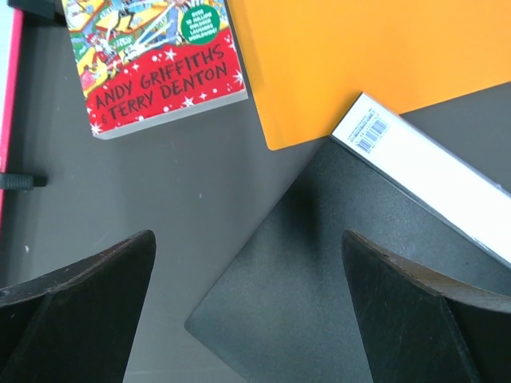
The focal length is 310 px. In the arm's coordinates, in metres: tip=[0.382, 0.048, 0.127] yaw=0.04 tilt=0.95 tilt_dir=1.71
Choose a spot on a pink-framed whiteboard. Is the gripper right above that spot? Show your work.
Pink-framed whiteboard: at (13, 44)
Spot straight below the gripper: (265, 228)
Offset right in the image ≈ -0.201 m
Offset up in the image ≈ 0.145 m
Image right, in the arm's axes = (cos(yaw), sin(yaw)) = (cos(0.04), sin(0.04)) = (0.999, 0.040)
Image up, in the arm's axes = (-sin(yaw), cos(yaw)) = (-0.040, 0.999)
Move = offset right · image right + offset up · image up = -0.201 · (0.999, 0.040) + 0.145 · (-0.040, 0.999) = (-0.207, 0.137) m
Target = tip + move = (0.382, 0.048) + (-0.207, 0.137) = (0.175, 0.185) m
Length of the move = √((-0.207)² + 0.137²) = 0.248 m
Lined up (within 0.02 m)? 0.248 ≥ 0.02, so no
